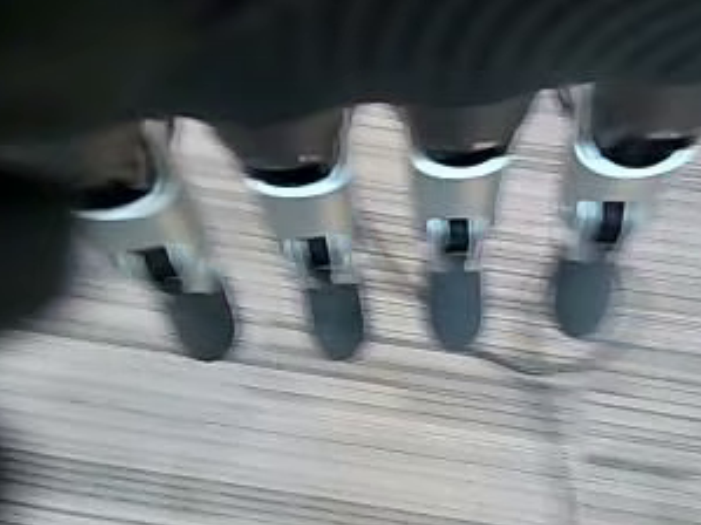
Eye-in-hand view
- which of the spot at pixel column 599, row 155 and the spot at pixel column 502, row 36 does the camera see from farther away
= spot at pixel column 599, row 155
- Compute the depth of the spot at pixel column 657, row 33 in camera coordinates. I need it in cm. Leave out the unit.
= 7.1
- Which sits closer to the camera, the spot at pixel column 8, row 364 or the spot at pixel column 167, row 221, in this frame?
= spot at pixel column 167, row 221
